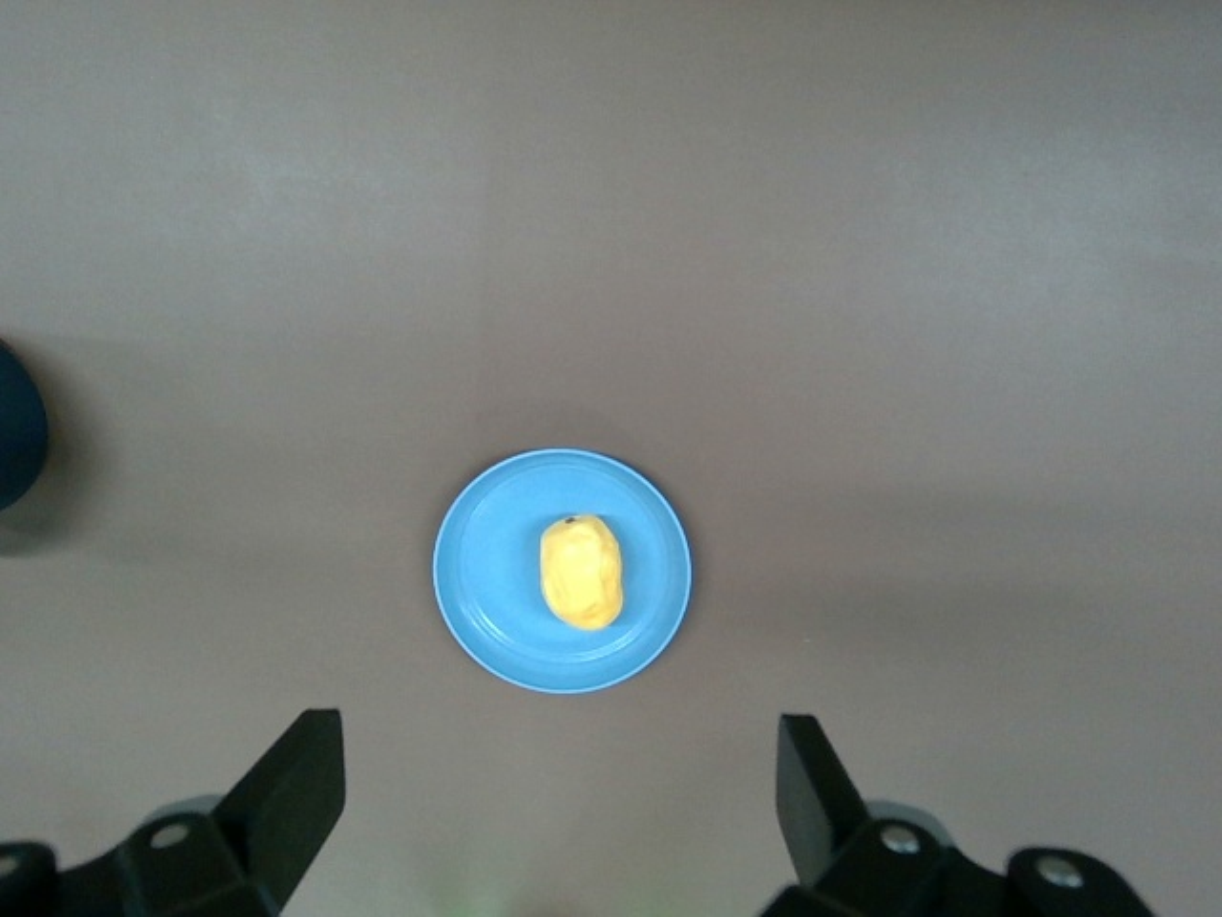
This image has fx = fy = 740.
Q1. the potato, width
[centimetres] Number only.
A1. 6

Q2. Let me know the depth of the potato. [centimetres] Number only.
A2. 54

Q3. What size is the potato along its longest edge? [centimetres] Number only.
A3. 8

